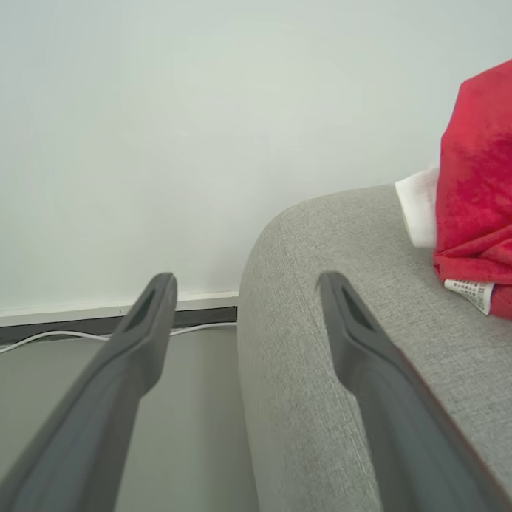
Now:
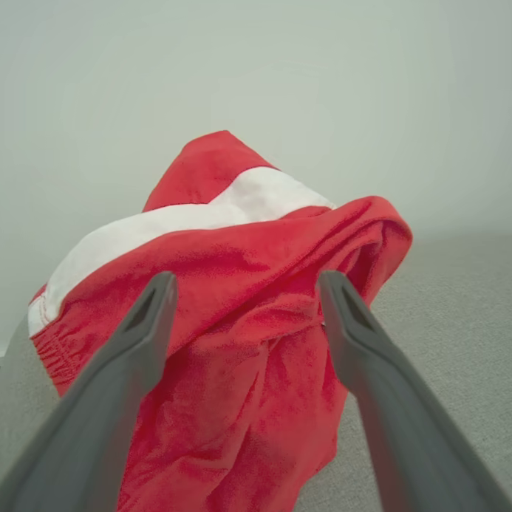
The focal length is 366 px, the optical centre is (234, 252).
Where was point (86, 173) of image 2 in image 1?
[310, 151]
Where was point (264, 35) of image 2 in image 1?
out of view
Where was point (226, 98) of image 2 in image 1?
[467, 53]
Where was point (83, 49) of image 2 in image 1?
[327, 17]
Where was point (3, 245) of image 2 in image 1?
[224, 231]
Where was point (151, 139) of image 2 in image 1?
[380, 108]
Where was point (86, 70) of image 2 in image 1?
[327, 40]
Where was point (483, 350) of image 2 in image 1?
out of view
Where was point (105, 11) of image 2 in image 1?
out of view
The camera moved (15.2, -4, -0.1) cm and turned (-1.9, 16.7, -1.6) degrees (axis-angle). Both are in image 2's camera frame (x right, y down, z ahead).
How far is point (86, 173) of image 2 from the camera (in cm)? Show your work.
Same point in image 1: (310, 151)
Lens distortion: small
Without the rotation = (310, 151) rotated by (1.9, -16.7, 1.6) degrees = (205, 140)
Shift in x = 205 - 86 = 119 px
Pixels from centre = 205 - 234 = -29 px
Depth = (focal length · move right - pixels from centre · move ahead) / shift = (366 · 15.2 - (-29) · (-0.1)) / 119 = (5563.2 - 2.9) / 119 = 5560.3 / 119 = 46.7 cm
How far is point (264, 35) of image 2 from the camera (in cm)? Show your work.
Same point in image 1: out of view, so can't triangulate
Estimated depth ≈ 41.7 cm
